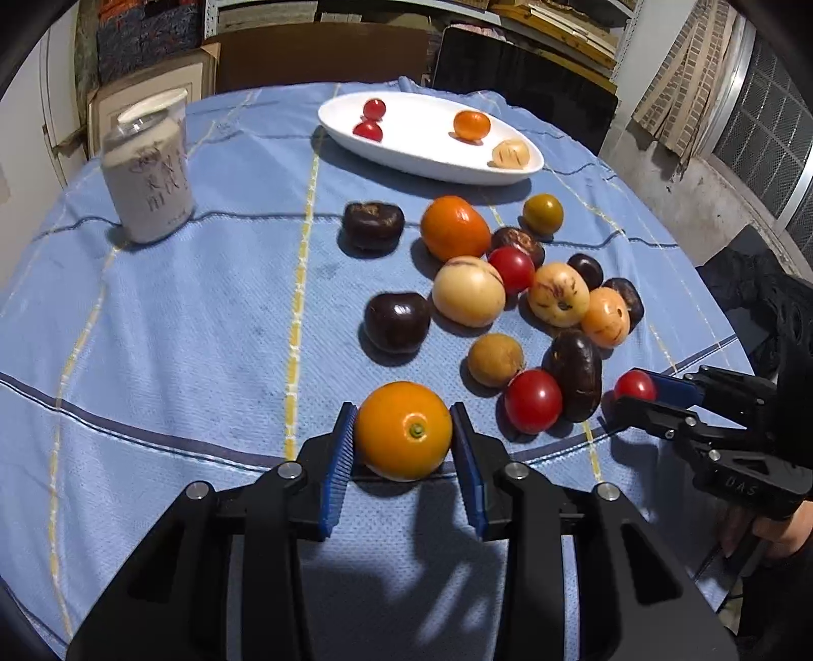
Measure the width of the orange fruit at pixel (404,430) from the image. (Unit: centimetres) 3.4 cm.
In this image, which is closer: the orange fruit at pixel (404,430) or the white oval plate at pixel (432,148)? The orange fruit.
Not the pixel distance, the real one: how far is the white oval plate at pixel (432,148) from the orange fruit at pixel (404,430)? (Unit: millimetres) 313 mm.
